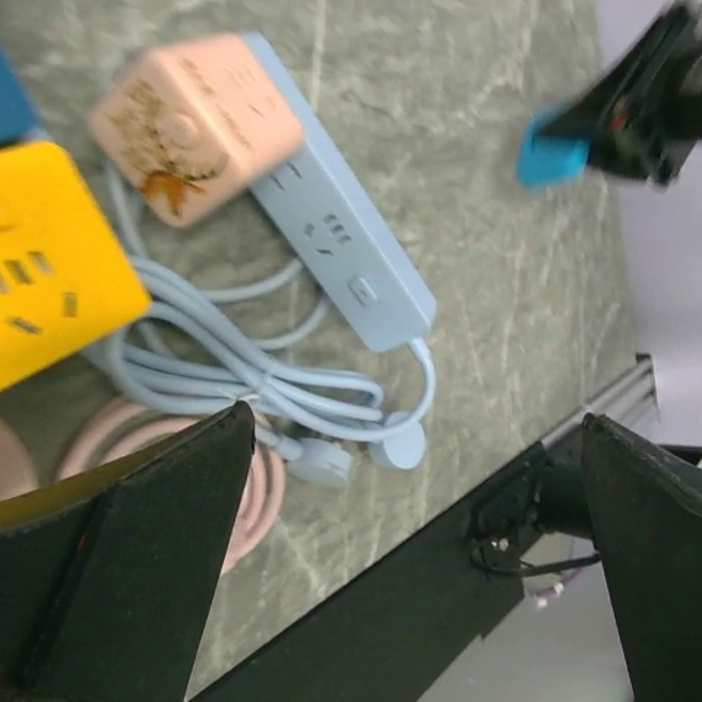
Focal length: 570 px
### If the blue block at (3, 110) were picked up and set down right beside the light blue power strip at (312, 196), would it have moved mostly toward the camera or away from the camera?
Away from the camera.

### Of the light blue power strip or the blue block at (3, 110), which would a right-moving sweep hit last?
The light blue power strip.

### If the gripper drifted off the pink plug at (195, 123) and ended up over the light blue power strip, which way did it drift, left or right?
Right.

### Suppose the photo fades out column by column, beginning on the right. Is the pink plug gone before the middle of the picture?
No.

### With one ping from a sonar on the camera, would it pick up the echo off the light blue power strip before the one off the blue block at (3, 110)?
No.

